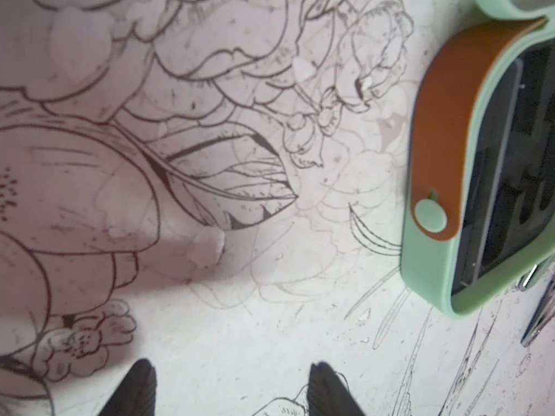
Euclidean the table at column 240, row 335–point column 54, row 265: 6 cm
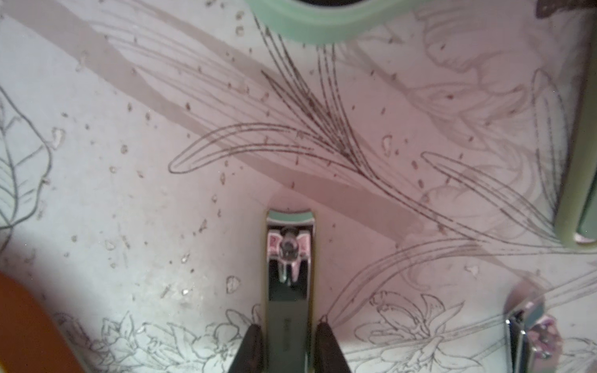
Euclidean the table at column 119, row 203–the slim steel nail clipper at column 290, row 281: 6 cm
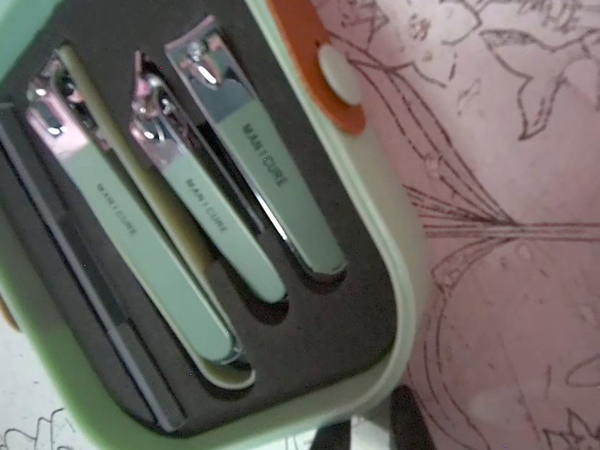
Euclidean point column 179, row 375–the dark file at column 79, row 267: 4 cm
